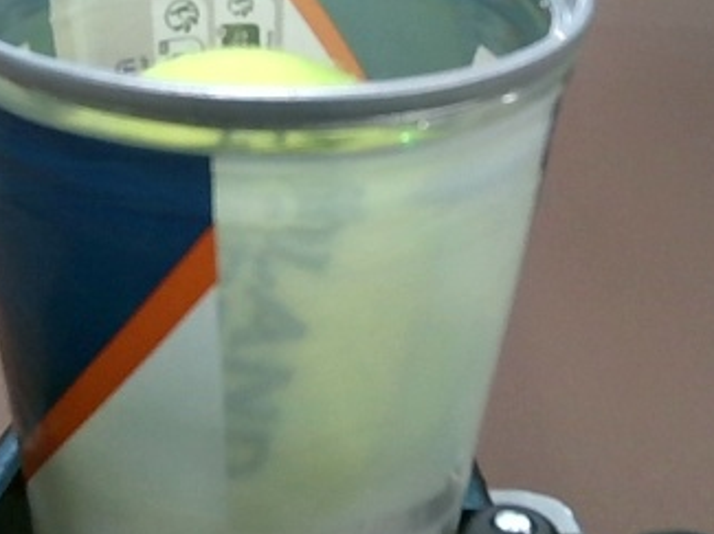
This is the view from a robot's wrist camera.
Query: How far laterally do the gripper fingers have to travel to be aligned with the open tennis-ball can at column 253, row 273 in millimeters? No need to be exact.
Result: right by 7
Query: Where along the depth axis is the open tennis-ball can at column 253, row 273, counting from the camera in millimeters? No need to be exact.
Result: 84
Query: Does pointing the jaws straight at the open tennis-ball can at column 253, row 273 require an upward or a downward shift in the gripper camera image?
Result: up
